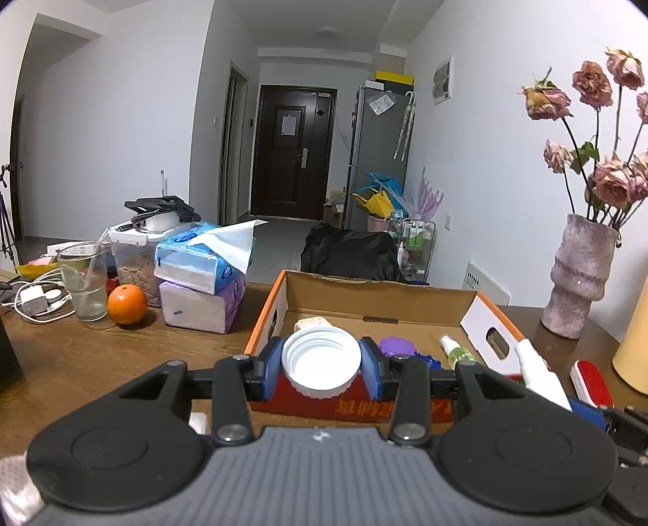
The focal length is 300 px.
Operator: distance camera the spot at pixel (x=460, y=276)
Measure in feet. Just the number.
Robot: 5.2
Operator: Which is at less depth: the spot at pixel (x=529, y=82) or the spot at pixel (x=180, y=49)?
Robot: spot at pixel (x=529, y=82)
Operator: the depth at the spot at pixel (x=290, y=118)? Measure in feet. Just the number.
Robot: 13.8
Operator: Who's closer to the camera, the spot at pixel (x=374, y=12) or the spot at pixel (x=472, y=238)?
Robot: spot at pixel (x=472, y=238)
Operator: Is the spot at pixel (x=453, y=452) more than 0.1 feet from where the picture was taken?
Robot: Yes.
Operator: Please determine how far apart the spot at pixel (x=529, y=82) and the spot at pixel (x=460, y=276) are. Measure in feet. Just the number.
Robot: 3.6
Operator: Give an estimate of the distance between the spot at pixel (x=472, y=238) and the spot at pixel (x=374, y=12). Measure in feet. Just the number.
Robot: 8.9
